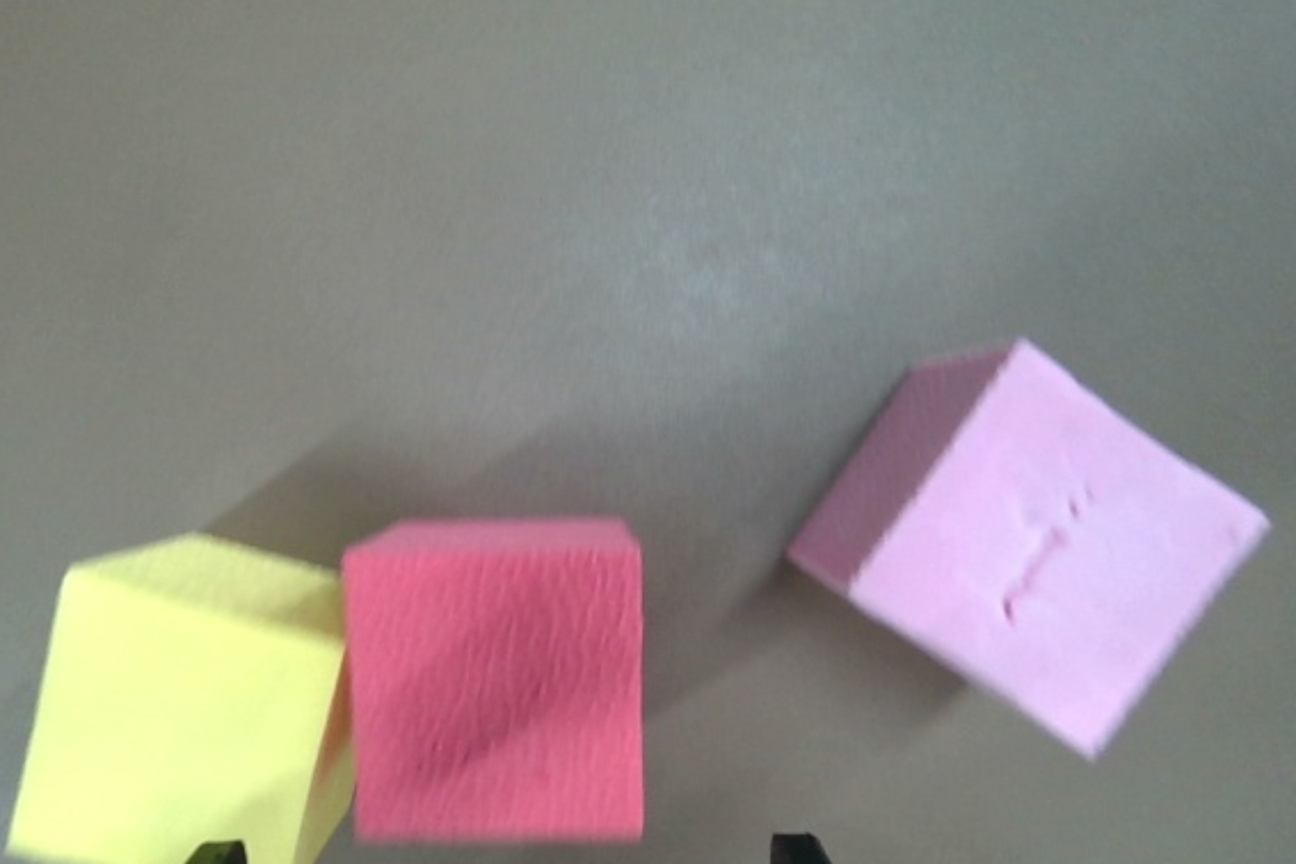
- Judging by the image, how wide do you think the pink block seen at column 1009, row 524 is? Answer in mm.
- Best guess: 81 millimetres.
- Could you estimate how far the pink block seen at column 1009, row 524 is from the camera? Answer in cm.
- Somewhere near 17.2 centimetres.
